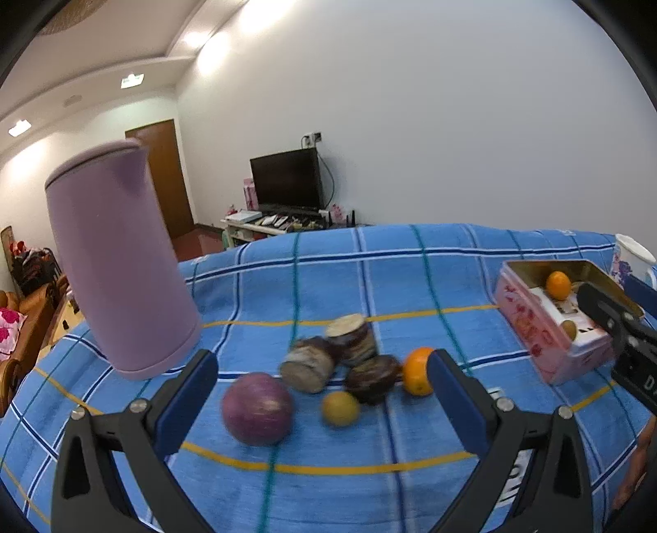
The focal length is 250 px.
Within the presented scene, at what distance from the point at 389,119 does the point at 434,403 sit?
149.2 centimetres

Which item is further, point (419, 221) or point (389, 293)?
point (419, 221)

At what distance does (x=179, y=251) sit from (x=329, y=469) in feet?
12.177

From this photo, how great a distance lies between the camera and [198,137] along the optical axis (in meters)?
2.823

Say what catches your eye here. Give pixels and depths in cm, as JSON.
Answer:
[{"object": "small yellow fruit", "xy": [340, 408], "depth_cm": 15.3}, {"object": "lilac jug", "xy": [119, 262], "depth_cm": 16.8}, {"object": "desk", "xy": [369, 262], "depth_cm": 29.2}, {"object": "purple fruit", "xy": [257, 408], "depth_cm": 13.1}]

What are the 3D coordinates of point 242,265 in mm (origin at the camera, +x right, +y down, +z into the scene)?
(-102, -20, 314)

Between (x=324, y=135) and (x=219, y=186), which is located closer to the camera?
(x=324, y=135)

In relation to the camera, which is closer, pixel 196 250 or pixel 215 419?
pixel 215 419

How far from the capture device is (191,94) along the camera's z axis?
2531 mm

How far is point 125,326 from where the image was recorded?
0.183 meters

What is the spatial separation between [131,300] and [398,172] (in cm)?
146.0

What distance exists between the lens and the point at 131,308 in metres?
0.185

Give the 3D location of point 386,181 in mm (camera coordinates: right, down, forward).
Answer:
(396, -603, 1408)

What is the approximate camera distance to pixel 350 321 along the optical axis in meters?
0.207

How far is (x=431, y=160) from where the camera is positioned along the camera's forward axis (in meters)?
1.160

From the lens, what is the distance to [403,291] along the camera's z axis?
0.902 feet

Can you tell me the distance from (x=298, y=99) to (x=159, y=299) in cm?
192.4

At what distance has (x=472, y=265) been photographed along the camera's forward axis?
0.276 m
